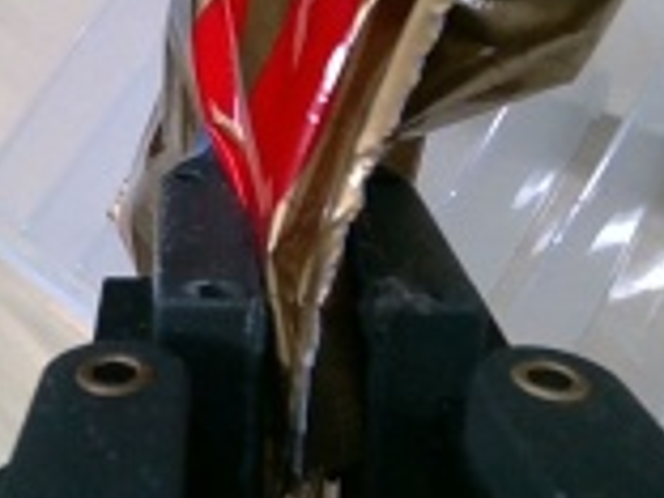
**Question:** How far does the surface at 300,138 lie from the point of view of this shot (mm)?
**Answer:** About 85 mm.

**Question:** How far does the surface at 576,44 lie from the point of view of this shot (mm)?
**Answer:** About 95 mm.

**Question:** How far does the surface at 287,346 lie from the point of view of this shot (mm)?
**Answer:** About 82 mm.

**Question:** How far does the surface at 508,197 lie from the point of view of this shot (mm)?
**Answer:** About 277 mm.

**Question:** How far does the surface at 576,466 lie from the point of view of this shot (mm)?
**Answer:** About 67 mm.

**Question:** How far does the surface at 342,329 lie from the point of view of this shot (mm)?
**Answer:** About 86 mm.

